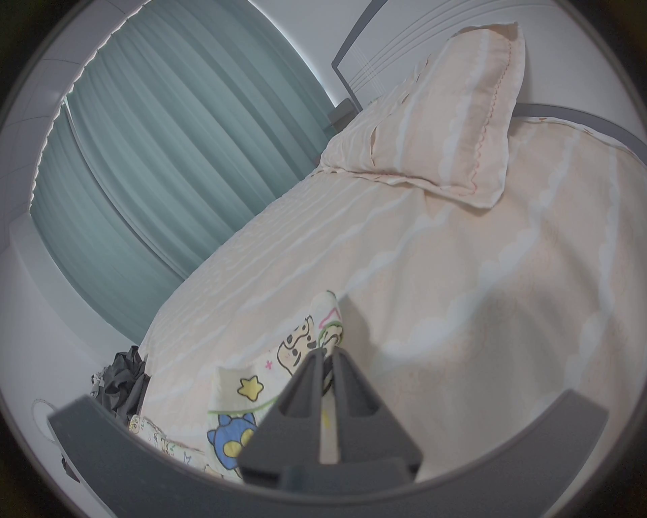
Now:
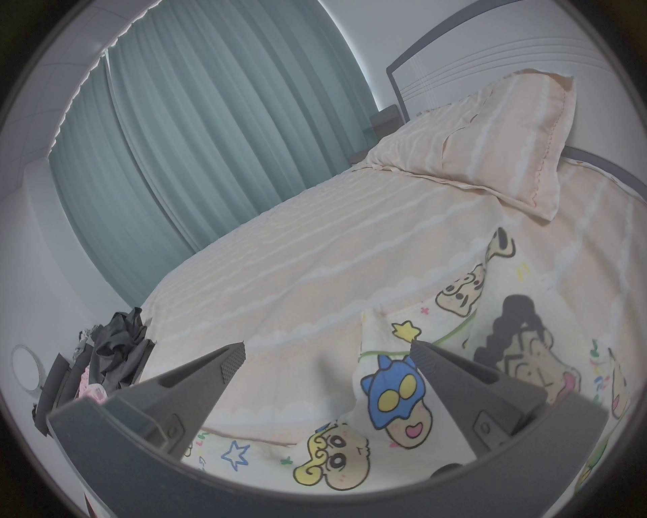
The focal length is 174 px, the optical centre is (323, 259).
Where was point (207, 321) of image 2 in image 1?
[182, 352]
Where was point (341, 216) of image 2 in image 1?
[284, 234]
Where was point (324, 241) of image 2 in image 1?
[263, 266]
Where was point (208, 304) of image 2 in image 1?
[184, 336]
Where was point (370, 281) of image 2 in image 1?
[279, 310]
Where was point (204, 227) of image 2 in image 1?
[187, 253]
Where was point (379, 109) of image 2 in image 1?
[335, 105]
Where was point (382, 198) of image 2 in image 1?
[320, 208]
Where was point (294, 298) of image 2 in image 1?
[231, 329]
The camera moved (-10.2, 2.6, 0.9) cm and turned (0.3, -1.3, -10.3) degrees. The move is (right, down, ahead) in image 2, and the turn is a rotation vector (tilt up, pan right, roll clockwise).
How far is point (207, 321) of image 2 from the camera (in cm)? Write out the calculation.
In image 1: (182, 352)
Lens distortion: too large to triangulate
Estimated depth: about 25.9 cm
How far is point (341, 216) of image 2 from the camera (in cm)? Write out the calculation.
In image 1: (284, 234)
Lens distortion: small
With the camera's turn undone = (284, 234) rotated by (-0.3, 1.3, 10.3) degrees = (293, 229)
Shift in x = 293 - 341 = -48 px
Pixels from centre = 293 - 323 = -30 px
Depth = (focal length * move right - pixels from centre * move ahead) / shift = (174 * (-10.2) - (-30) * 0.9) / (-48) = (-1774.8 - (-27)) / (-48) = -1747.8 / (-48) = 36.4 cm
